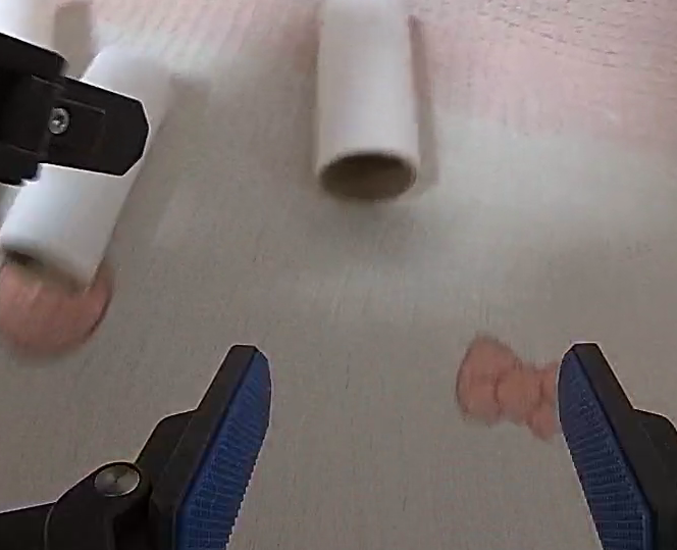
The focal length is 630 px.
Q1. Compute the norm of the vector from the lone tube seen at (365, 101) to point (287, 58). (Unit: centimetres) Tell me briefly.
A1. The segment joining the lone tube seen at (365, 101) and point (287, 58) has a length of 7.8cm.

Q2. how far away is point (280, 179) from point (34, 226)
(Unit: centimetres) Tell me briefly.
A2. Point (280, 179) lies at a distance from point (34, 226) of about 13.1cm.

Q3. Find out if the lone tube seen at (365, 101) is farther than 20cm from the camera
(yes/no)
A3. Yes.

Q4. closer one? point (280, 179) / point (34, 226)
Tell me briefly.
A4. Of point (280, 179) and point (34, 226), nearest the camera position is point (34, 226).

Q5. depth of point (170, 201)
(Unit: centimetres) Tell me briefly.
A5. From where the picture was taken, point (170, 201) is about 31.3cm away.

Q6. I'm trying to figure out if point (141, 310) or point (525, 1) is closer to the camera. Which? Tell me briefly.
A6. In the depth comparison of point (141, 310) and point (525, 1), the closer one is point (141, 310).

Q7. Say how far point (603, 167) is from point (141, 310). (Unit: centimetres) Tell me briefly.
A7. Taking depth into account, point (603, 167) and point (141, 310) are 25.9cm apart.

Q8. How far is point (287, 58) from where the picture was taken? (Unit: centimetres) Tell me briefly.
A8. The camera is separated from point (287, 58) by 34.8cm.

